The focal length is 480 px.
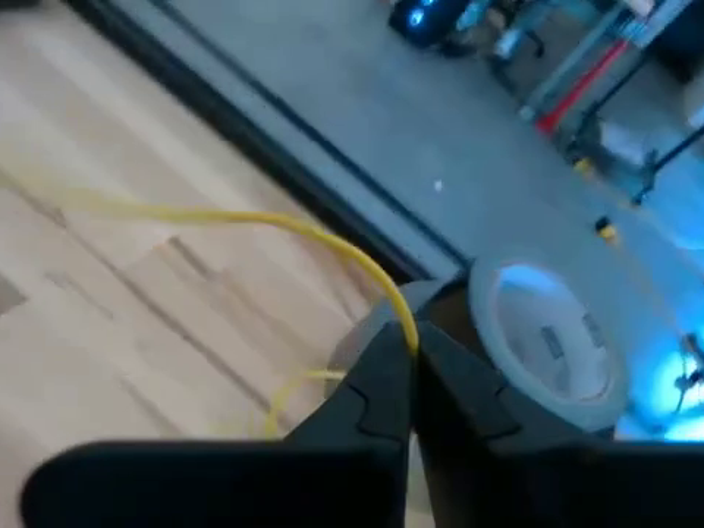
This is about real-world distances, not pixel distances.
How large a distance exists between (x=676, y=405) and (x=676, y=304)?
63.5cm

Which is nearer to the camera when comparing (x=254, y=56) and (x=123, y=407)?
(x=123, y=407)

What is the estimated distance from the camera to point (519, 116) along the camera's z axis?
8.488 ft

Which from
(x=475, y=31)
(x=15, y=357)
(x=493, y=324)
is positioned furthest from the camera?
(x=475, y=31)

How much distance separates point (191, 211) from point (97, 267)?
7.5cm

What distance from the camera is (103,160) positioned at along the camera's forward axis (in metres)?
0.33

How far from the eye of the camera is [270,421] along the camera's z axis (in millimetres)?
279

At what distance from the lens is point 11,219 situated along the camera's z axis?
0.28m

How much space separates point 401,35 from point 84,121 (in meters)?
2.44

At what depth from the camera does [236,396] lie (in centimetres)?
27.9

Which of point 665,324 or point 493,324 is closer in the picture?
point 493,324

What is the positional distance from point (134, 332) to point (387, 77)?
6.937 ft

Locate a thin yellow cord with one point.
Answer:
(197, 219)

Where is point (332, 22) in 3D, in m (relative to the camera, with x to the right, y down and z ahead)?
(-0.091, -1.136, 2.230)

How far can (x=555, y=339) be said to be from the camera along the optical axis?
0.23 metres

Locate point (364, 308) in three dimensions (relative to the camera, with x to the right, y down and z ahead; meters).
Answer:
(0.010, 0.033, 0.355)

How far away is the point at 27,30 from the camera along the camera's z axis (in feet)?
1.20

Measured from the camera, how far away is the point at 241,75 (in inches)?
67.23
